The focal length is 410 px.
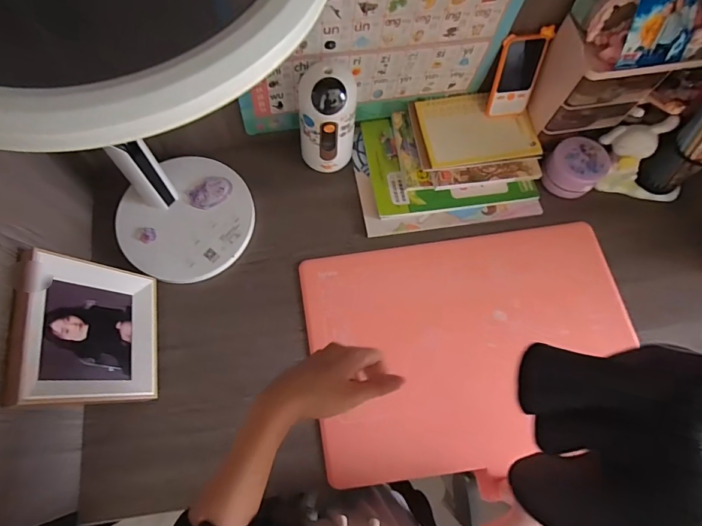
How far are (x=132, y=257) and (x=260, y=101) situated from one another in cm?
30.2

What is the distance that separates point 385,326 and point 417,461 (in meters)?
0.183

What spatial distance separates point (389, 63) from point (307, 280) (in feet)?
1.104

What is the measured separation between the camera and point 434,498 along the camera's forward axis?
3.495 feet

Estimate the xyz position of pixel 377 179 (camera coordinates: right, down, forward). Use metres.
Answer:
(0.041, -0.136, 0.672)

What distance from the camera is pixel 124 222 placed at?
601 millimetres

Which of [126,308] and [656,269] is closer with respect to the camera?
[126,308]

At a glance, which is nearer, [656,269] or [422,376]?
[422,376]

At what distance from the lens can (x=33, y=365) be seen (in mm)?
411

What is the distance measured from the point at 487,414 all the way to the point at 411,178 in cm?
36.0

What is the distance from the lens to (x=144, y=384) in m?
0.529

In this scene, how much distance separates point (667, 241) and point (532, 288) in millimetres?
235

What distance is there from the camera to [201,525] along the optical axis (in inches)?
11.53

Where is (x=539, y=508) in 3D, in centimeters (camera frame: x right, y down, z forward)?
(14.6, 19.2, 33.5)

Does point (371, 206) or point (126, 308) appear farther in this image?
point (371, 206)

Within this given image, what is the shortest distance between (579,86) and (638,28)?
0.267 ft

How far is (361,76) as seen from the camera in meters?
0.608

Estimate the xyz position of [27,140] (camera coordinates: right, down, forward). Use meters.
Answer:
(-0.116, -0.044, 0.136)

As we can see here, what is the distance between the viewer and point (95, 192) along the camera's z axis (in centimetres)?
66.5

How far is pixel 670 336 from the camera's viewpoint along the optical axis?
63.4cm

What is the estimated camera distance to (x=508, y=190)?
680 millimetres
